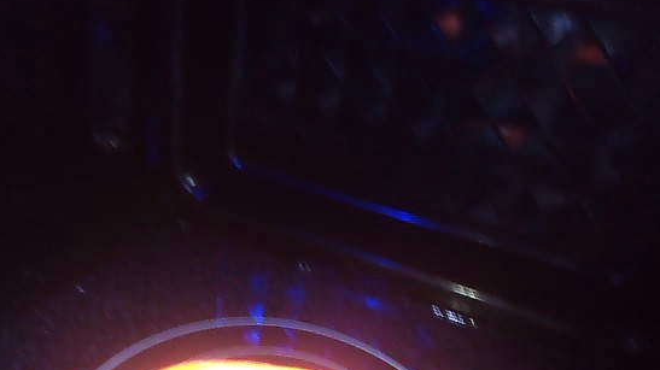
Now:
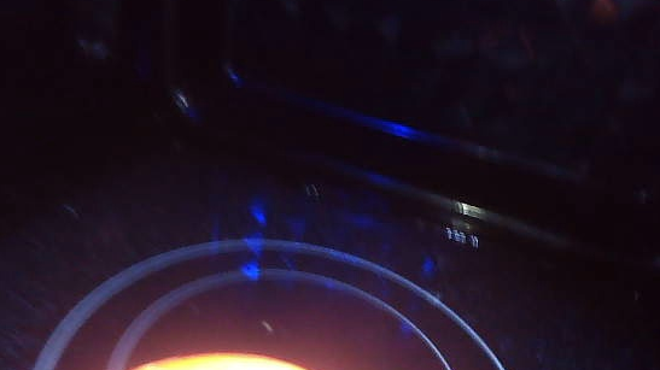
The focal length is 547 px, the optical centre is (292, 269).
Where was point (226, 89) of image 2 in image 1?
[230, 171]
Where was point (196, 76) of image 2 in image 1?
[203, 160]
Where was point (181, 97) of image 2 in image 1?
[189, 178]
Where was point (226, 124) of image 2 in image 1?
[229, 203]
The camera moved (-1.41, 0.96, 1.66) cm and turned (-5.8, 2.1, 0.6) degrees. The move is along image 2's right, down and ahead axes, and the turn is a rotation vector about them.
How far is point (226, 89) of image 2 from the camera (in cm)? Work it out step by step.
Match in image 1: (230, 171)
Lens distortion: small
With the camera's turn undone = (230, 171) rotated by (5.8, -2.1, -0.6) degrees = (207, 113)
Shift in y = 113 - 89 = 24 px
Pixels from centre = 113 - 269 = -156 px
Depth = (focal length * move down - pixels from centre * move ahead) / shift = (547 * 0.96 - (-156) * 1.66) / 24 = (525.12 - (-258.96)) / 24 = 784.08 / 24 = 32.7 cm
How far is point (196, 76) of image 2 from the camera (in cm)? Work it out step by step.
Match in image 1: (203, 160)
Lens distortion: small
With the camera's turn undone = (203, 160) rotated by (5.8, -2.1, -0.6) degrees = (178, 101)
Shift in y = 101 - 76 = 25 px
Pixels from centre = 101 - 269 = -168 px
Depth = (focal length * move down - pixels from centre * move ahead) / shift = (547 * 0.96 - (-168) * 1.66) / 25 = (525.12 - (-278.88)) / 25 = 804 / 25 = 32.2 cm
